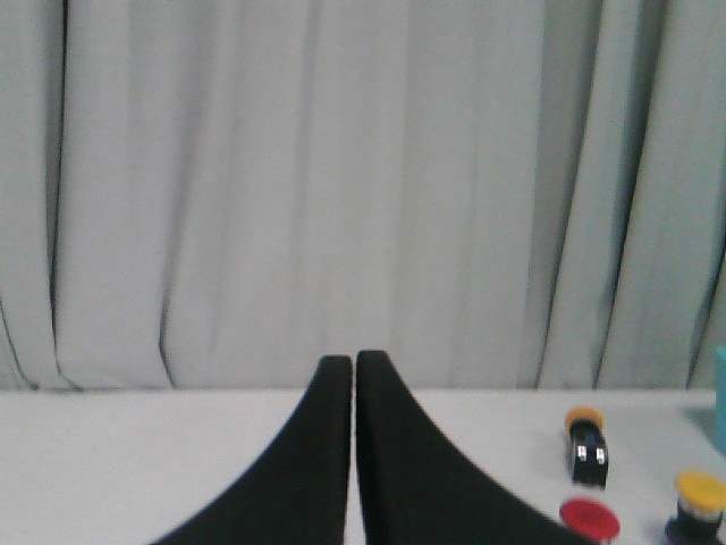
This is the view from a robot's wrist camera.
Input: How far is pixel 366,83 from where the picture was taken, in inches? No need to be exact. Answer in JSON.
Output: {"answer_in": 24}
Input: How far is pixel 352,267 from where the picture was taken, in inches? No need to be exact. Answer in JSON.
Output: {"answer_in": 26}
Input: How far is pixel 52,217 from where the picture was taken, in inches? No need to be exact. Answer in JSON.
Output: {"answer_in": 23}
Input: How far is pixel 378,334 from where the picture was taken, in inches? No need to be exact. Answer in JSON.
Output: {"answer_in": 27}
